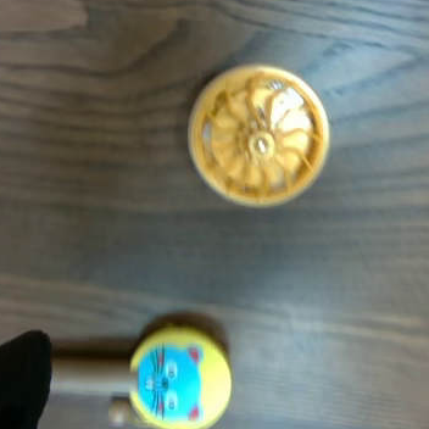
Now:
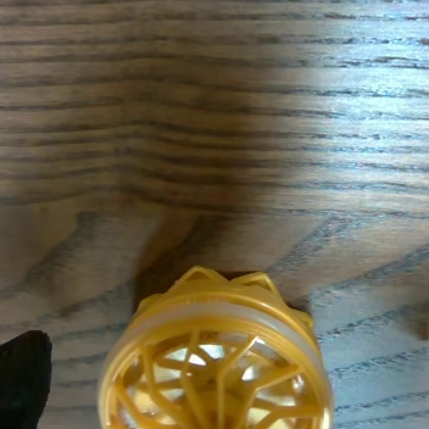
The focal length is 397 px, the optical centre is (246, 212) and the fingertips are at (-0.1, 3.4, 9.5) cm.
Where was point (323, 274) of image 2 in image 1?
[329, 81]
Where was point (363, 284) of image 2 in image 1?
[352, 91]
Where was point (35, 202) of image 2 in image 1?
[152, 8]
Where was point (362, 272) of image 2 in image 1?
[352, 83]
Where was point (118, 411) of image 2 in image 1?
[203, 129]
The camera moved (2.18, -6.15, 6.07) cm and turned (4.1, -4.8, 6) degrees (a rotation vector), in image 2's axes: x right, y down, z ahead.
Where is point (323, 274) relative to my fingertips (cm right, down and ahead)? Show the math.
Same point in image 1: (329, 81)
Lens distortion: small
With the camera's turn undone = (329, 81) rotated by (-4.1, 4.8, -6) degrees = (349, 100)
Shift in y = 100 - 274 = -174 px
Pixels from centre = 100 - 212 = -112 px
Depth = (focal length * move down - pixels from centre * move ahead) / shift = (397 * (-6.15) - (-112) * 6.07) / (-174) = (-2441.55 - (-679.84)) / (-174) = -1761.71 / (-174) = 10.1 cm
Right of the camera = (x - centre x) * depth / focal length = (323 - 246) * 10.1 / 397 = 2.0 cm
Down from the camera = (y - centre y) * depth / focal length = (274 - 212) * 10.1 / 397 = 1.6 cm
From the fingertips = (right, down, depth) - fingertips = (2.0, 1.6, 10.1) - (-0.1, 3.4, 9.5) = (2.1, -1.8, 0.6) cm
Would closing now pinch that exact spot? maybe
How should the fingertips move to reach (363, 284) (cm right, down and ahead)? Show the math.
Same point in image 1: (352, 91)
Lens distortion: small
With the camera's turn undone = (352, 91) rotated by (-4.1, 4.8, -6) degrees = (374, 107)
Shift in y = 107 - 284 = -177 px
Pixels from centre = 107 - 212 = -105 px
Depth = (focal length * move down - pixels from centre * move ahead) / shift = (397 * (-6.15) - (-105) * 6.07) / (-177) = (-2441.55 - (-637.35)) / (-177) = -1804.2 / (-177) = 10.2 cm
Right of the camera = (x - centre x) * depth / focal length = (363 - 246) * 10.2 / 397 = 3.0 cm
Down from the camera = (y - centre y) * depth / focal length = (284 - 212) * 10.2 / 397 = 1.8 cm
From the fingertips = (right, down, depth) - fingertips = (3.0, 1.8, 10.2) - (-0.1, 3.4, 9.5) = (3.1, -1.6, 0.7) cm
Would closing now pinch that exact spot? maybe
